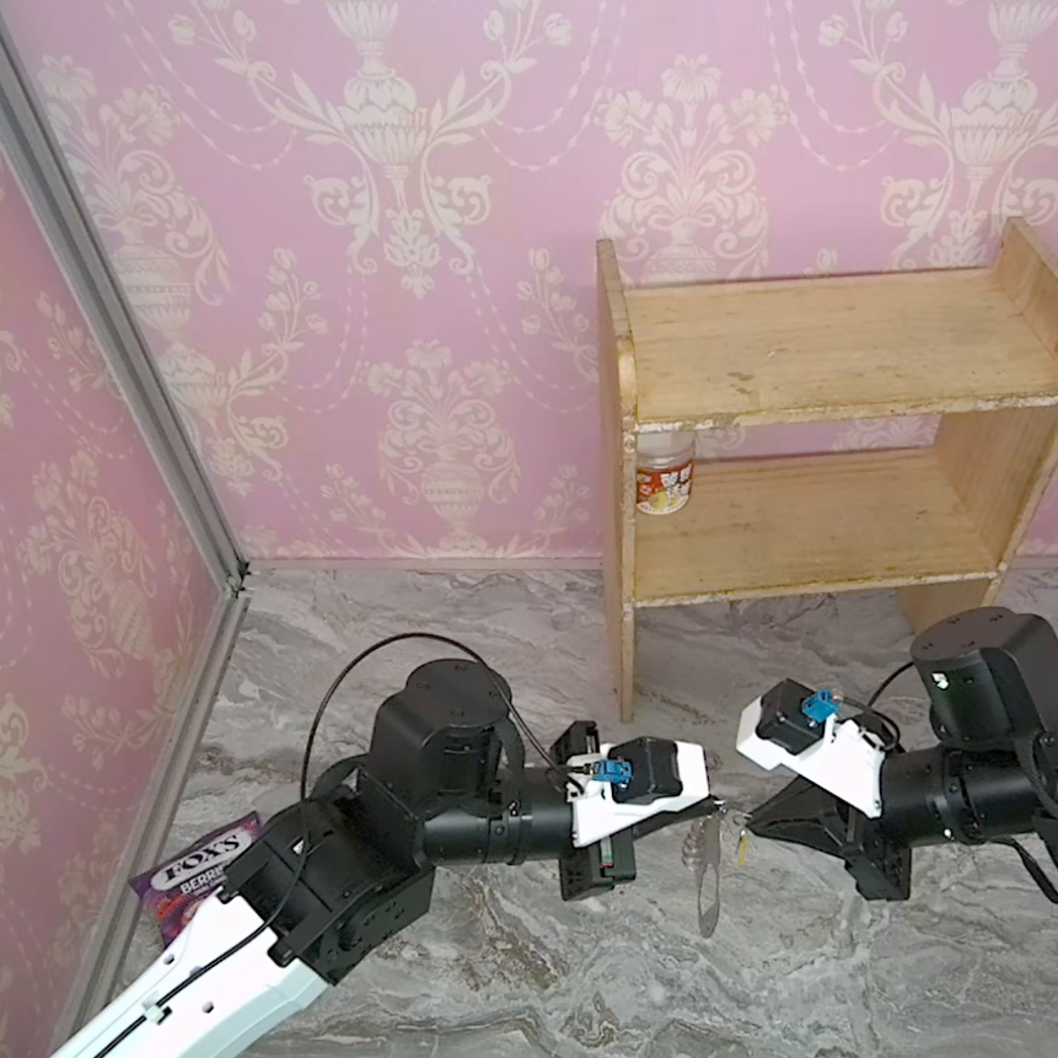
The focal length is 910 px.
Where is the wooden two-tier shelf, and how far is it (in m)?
(932, 532), 0.971 m
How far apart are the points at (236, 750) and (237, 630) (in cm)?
20.1
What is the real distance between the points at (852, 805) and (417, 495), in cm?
82.8
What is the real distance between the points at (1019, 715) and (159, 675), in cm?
99.8
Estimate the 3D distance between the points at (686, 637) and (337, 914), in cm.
76.3
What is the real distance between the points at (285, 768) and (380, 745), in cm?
62.3
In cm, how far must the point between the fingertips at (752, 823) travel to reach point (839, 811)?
8.3
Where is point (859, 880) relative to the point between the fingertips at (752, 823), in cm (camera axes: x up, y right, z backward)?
-2.3, 5.6, 6.3
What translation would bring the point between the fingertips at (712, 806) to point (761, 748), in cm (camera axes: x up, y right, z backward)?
4.7, 2.0, 8.0
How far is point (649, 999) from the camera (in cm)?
86.5
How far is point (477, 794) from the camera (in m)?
0.50
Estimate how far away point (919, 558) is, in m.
0.95
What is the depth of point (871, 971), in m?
0.88
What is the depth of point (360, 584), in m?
1.22
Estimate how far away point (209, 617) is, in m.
1.25
